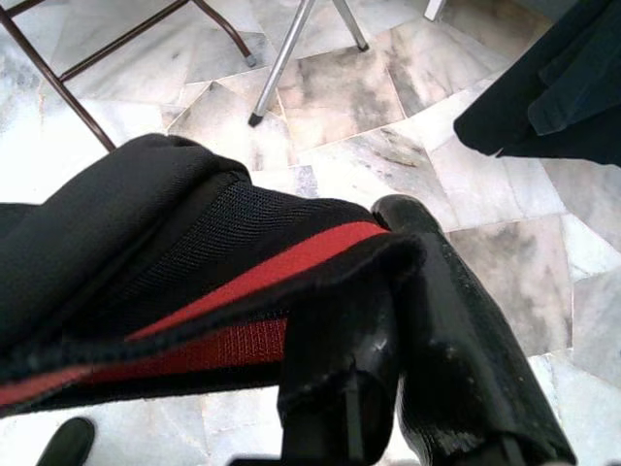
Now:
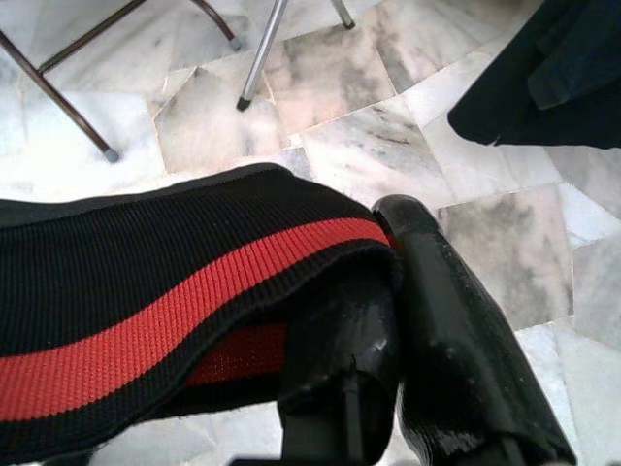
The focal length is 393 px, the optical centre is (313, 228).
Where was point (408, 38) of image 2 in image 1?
[421, 63]
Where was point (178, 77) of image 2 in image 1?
[193, 90]
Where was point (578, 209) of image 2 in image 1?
[581, 241]
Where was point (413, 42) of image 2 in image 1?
[425, 67]
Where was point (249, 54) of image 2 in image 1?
[264, 71]
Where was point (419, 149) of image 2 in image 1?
[425, 174]
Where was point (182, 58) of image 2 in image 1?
[199, 72]
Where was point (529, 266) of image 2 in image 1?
[529, 295]
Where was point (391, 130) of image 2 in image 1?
[399, 153]
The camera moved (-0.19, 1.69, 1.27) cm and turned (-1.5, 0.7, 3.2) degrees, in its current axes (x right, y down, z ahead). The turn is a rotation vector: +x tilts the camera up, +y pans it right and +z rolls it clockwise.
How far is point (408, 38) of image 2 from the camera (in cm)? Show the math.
In image 1: (421, 63)
Lens distortion: small
With the camera's turn undone = (421, 63) rotated by (1.5, -0.7, -3.2) degrees = (407, 46)
Shift in y = 46 − 38 = 8 px, too small to triangulate
Depth ≈ 118.6 cm
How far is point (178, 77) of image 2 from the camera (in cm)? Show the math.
In image 1: (193, 90)
Lens distortion: small
With the camera's turn undone = (193, 90) rotated by (1.5, -0.7, -3.2) degrees = (179, 85)
Shift in y = 85 − 77 = 8 px, too small to triangulate
Depth ≈ 103.8 cm
